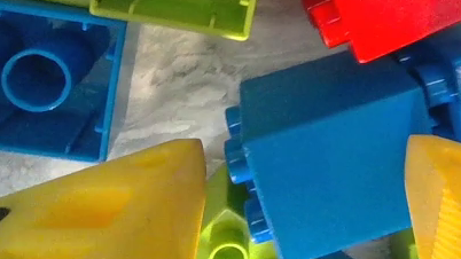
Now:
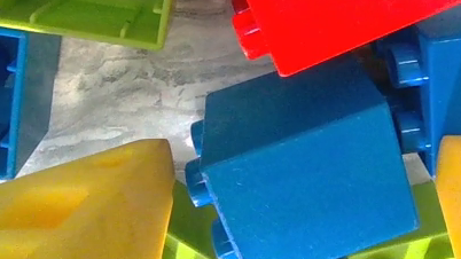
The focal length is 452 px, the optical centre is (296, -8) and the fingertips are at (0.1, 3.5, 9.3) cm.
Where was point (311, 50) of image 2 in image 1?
[387, 38]
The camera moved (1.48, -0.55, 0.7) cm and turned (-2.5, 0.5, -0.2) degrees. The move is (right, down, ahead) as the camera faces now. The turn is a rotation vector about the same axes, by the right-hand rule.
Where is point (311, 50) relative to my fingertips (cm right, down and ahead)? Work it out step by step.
Same point in image 1: (387, 38)
Lens distortion: small
Without the rotation = (387, 38) rotated by (2.5, -0.5, 0.2) degrees = (382, 18)
Disparity in x = 382 - 311 = 71 px
Pixels from centre = 382 - 296 = 86 px
Depth = (focal length * move right - pixels from centre * move ahead) / disparity = (452 * 1.48 - 86 * 0.7) / 71 = (668.96 - 60.2) / 71 = 608.76 / 71 = 8.6 cm
Right of the camera = (x - centre x) * depth / focal length = (311 - 296) * 8.6 / 452 = 0.3 cm
Down from the camera = (y - centre y) * depth / focal length = (50 - (-8)) * 8.6 / 452 = 1.1 cm
Offset = (right, down, depth) - fingertips = (0.3, 1.1, 8.6) - (0.1, 3.5, 9.3) = (0.2, -2.4, -0.7) cm
Would closing now pinch that exact spot? no
